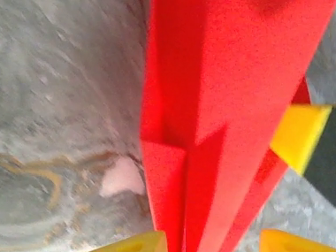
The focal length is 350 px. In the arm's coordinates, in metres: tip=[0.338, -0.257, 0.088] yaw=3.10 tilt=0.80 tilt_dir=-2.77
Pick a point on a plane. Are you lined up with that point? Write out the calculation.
Plane: at (220, 65)
Spot straight below the gripper: (95, 184)
Offset right in the image ≈ 0.032 m
Offset up in the image ≈ 0.049 m
Image right, in the arm's axes = (cos(yaw), sin(yaw)) = (cos(3.10), sin(3.10)) = (-0.999, 0.042)
Image up, in the arm's axes = (-sin(yaw), cos(yaw)) = (-0.042, -0.999)
Move = offset right · image right + offset up · image up = 0.032 · (-0.999, 0.042) + 0.049 · (-0.042, -0.999) = (-0.034, -0.048) m
Target = tip + move = (0.338, -0.257) + (-0.034, -0.048) = (0.304, -0.305) m
Distance to move = √((-0.034)² + (-0.048)²) = 0.059 m
Lined up (within 0.02 m)? 0.059 ≥ 0.02, so no
